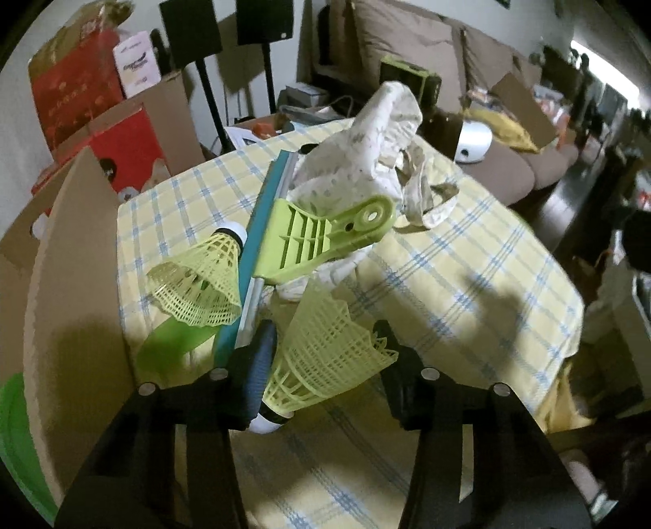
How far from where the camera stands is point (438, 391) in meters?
0.066

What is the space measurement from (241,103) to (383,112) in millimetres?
870

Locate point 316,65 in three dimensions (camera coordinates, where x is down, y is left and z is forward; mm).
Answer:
(-760, 15, 700)

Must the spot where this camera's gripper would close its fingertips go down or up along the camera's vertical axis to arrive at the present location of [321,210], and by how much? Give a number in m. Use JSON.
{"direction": "up", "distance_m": 0.078}

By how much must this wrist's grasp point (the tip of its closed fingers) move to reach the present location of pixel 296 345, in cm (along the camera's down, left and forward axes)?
(-0.3, 1.0, -3.2)

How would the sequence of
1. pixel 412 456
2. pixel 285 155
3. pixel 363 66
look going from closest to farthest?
pixel 412 456 < pixel 285 155 < pixel 363 66

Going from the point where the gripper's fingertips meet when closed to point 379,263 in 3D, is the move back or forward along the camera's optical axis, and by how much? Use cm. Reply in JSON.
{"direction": "forward", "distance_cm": 4.6}

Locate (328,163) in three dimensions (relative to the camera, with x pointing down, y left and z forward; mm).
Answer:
(-81, -6, 182)

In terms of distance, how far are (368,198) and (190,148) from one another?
538 mm

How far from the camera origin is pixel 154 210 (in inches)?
8.37

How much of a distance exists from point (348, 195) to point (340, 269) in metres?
0.052

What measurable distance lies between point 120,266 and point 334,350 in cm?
21.0

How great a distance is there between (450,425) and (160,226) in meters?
0.254

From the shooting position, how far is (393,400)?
7.6cm

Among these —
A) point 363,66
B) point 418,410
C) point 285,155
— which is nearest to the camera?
point 418,410

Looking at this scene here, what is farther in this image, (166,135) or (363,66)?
(363,66)

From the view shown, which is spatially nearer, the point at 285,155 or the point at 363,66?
the point at 285,155

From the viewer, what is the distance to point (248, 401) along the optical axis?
0.071 metres

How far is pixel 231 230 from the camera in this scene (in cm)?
16.5

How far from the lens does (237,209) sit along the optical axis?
205mm

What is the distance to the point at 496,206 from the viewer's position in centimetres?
20.7

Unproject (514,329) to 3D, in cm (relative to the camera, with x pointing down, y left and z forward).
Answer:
(4.6, -14.5, 14.1)

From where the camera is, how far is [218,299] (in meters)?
0.149

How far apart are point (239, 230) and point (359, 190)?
0.088 m

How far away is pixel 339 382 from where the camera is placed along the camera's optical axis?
8.8 centimetres

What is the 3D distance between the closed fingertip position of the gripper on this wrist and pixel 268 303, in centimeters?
4.4

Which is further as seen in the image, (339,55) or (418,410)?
(339,55)
